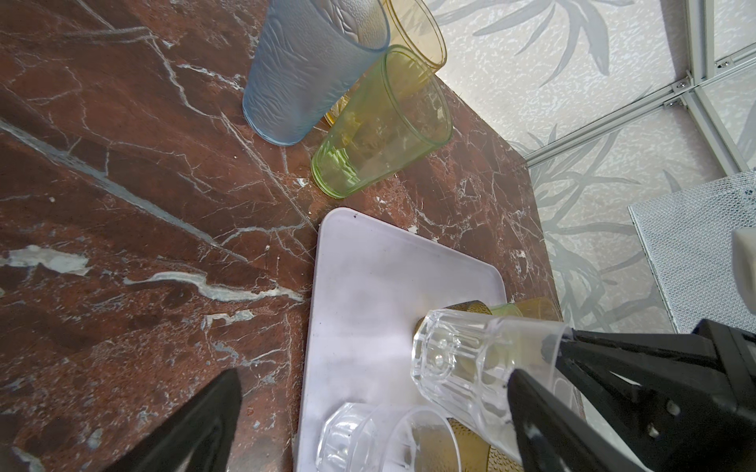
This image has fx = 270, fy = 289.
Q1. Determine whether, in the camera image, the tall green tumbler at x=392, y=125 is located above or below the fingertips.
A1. above

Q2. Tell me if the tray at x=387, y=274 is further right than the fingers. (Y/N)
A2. Y

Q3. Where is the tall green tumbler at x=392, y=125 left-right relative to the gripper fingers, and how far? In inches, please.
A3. right: 0.5 inches

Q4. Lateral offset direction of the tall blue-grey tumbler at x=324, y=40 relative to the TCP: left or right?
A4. left

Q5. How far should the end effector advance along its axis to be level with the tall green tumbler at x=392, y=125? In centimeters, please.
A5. 15.3 centimeters

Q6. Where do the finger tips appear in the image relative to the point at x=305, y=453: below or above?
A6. above

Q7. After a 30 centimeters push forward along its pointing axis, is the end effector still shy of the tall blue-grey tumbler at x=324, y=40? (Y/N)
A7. N

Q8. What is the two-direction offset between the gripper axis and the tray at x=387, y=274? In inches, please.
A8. right: 0.6 inches; down: 3.9 inches

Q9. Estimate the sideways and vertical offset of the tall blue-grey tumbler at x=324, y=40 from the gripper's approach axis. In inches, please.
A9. left: 1.3 inches; up: 4.6 inches

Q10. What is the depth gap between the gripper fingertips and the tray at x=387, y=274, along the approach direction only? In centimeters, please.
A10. 20.8 centimeters

